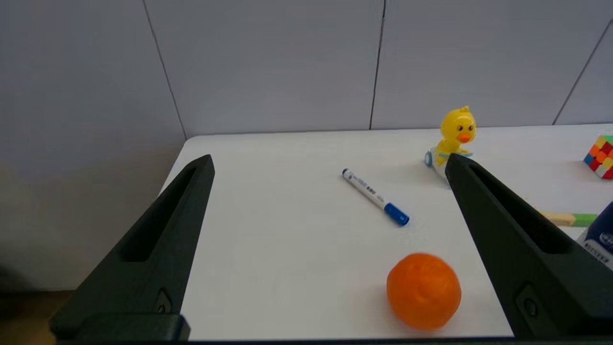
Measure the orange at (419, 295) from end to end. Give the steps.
Physical span: about 7.5 cm
Opposite edges: (399, 317), (447, 265)
Apparent span = sqrt((447 - 399)^2 + (317 - 265)^2) = 71 px
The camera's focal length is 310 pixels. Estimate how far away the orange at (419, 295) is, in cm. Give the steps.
Depth = focal length * physical span / apparent span = 310 * 7.5 / 71 = 32.7 cm
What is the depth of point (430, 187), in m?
0.526
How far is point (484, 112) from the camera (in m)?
0.657
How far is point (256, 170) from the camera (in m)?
0.573
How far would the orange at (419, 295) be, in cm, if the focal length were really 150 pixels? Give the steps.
Depth = focal length * physical span / apparent span = 150 * 7.5 / 71 = 15.8 cm
